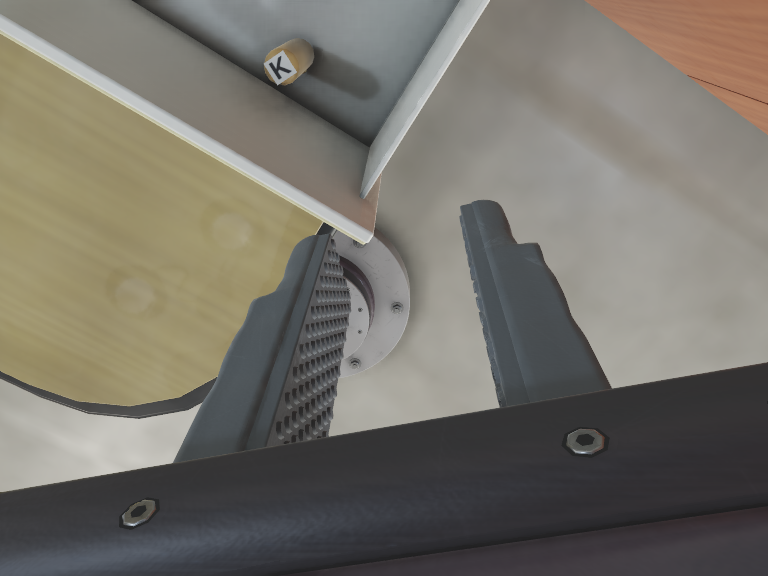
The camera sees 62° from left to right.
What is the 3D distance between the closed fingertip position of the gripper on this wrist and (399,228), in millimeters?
1040

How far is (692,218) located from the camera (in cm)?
119.1

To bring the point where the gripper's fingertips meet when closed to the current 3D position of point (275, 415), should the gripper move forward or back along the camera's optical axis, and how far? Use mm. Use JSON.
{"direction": "back", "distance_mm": 80}

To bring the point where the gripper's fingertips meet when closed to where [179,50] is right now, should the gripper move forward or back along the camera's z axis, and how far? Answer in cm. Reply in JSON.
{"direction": "forward", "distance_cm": 15.0}

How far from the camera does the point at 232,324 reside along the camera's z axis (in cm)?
46.9

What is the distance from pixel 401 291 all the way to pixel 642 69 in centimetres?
57.1

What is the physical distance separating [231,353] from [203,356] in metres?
0.373

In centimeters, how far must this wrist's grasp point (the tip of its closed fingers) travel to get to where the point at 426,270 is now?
107.4

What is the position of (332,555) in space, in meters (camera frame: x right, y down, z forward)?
(-0.005, 0.026, 0.061)

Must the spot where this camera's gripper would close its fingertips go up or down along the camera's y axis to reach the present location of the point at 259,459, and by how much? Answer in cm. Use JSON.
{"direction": "down", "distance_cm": 3.0}

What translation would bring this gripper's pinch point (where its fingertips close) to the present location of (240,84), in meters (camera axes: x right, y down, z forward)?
(-0.084, -0.102, 0.162)

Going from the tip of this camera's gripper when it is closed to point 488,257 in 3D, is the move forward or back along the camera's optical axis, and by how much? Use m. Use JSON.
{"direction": "back", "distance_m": 0.046}

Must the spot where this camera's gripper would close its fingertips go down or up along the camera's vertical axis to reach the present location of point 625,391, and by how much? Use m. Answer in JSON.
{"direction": "down", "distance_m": 0.021}

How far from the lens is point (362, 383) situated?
1.380 m

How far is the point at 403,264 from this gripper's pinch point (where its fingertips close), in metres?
1.055

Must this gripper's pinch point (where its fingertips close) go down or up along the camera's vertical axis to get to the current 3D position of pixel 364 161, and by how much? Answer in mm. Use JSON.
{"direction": "up", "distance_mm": 63}

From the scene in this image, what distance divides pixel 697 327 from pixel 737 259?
15.7 centimetres

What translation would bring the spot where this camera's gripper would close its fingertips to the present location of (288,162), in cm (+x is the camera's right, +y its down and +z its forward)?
(-4.9, -4.8, 10.5)

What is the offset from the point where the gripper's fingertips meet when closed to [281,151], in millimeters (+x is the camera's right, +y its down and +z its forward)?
(-53, -54, 112)

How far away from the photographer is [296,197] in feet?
0.891
